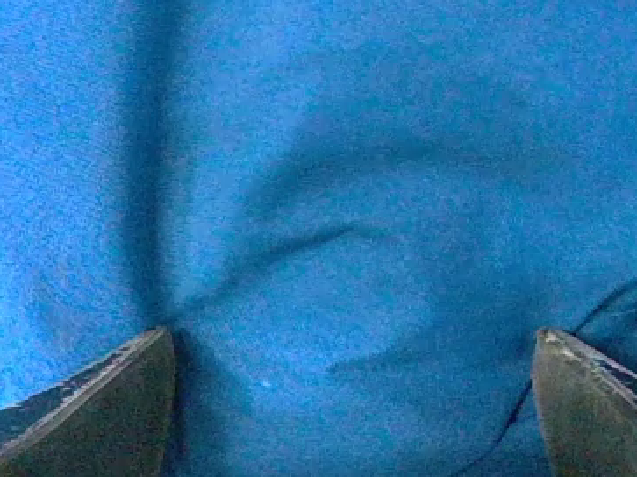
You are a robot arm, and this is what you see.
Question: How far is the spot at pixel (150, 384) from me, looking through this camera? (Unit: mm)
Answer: 131 mm

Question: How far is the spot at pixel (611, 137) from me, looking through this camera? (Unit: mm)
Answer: 123 mm

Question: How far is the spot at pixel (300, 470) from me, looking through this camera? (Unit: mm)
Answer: 144 mm

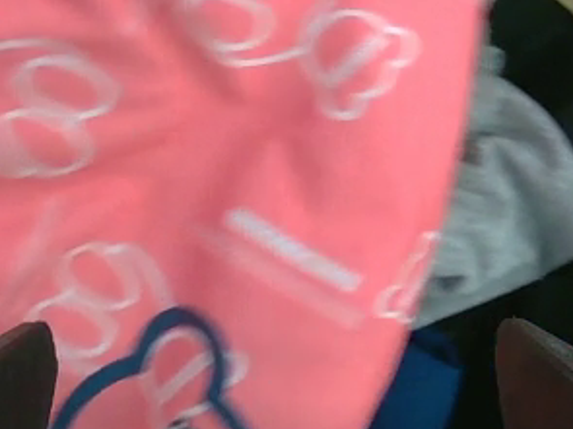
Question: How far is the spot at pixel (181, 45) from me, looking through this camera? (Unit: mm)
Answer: 211 mm

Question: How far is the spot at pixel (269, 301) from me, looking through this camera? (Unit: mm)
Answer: 223 mm

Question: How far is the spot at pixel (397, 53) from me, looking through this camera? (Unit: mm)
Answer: 213 mm

